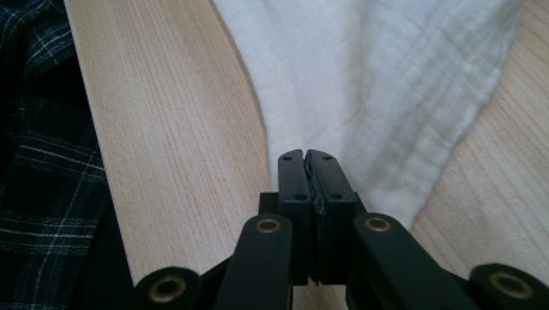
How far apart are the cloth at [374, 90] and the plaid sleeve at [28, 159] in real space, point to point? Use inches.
Approx. 8.8in
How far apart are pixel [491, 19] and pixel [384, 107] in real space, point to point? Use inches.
Approx. 2.2in
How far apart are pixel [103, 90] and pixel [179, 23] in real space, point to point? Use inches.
Approx. 2.0in
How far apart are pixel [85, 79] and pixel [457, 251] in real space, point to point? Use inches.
Approx. 7.0in
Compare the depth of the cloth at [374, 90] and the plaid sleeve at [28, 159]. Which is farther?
The plaid sleeve
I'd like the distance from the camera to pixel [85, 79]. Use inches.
Approx. 6.0in
